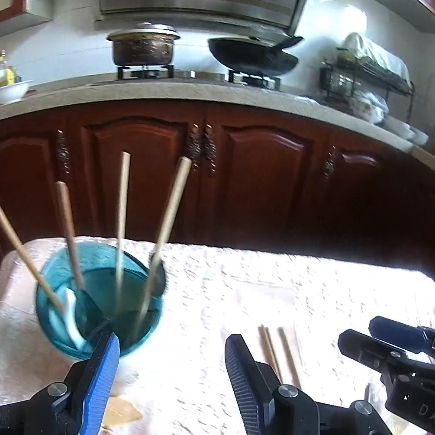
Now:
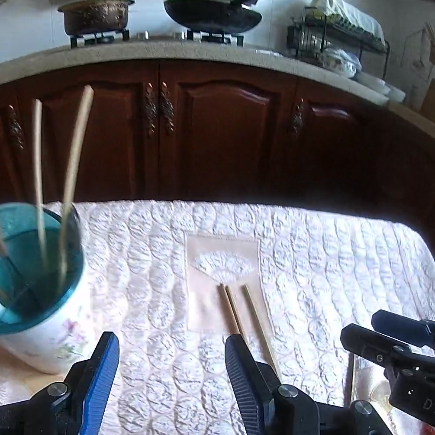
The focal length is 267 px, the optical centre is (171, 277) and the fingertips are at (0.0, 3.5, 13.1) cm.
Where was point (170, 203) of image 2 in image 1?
[221, 249]
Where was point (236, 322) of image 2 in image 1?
[273, 359]
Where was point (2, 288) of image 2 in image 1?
[77, 320]
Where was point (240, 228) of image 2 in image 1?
[280, 276]
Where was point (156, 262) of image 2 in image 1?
[207, 303]
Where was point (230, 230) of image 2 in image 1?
[272, 278]
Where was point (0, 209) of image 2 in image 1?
[80, 243]
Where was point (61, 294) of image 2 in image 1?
[140, 332]
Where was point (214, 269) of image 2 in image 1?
[256, 312]
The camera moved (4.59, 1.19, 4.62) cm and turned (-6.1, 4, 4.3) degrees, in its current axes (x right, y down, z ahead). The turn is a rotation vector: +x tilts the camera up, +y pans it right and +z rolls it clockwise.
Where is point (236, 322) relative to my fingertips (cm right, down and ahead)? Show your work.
In image 1: (273, 359)
Lens distortion: too large to triangulate
Estimated depth ≈ 30.0 cm
Right of the camera ≈ 7.5 cm
Down from the camera ≈ 5.2 cm
Offset = (right, down, depth) − fingertips = (7.5, 5.2, 30.0) − (0.0, 3.5, 13.1) = (7.5, 1.7, 16.9) cm
Is that point where the fingertips would close? no
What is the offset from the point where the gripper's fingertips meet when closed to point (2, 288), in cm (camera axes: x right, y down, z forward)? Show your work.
In image 1: (77, 320)
Lens distortion: too large to triangulate
Estimated depth ≈ 22.7 cm
Right of the camera ≈ -16.8 cm
Down from the camera ≈ 1.1 cm
Offset = (right, down, depth) − fingertips = (-16.8, 1.1, 22.7) − (0.0, 3.5, 13.1) = (-16.8, -2.4, 9.6) cm
Is that point where the fingertips would close? no
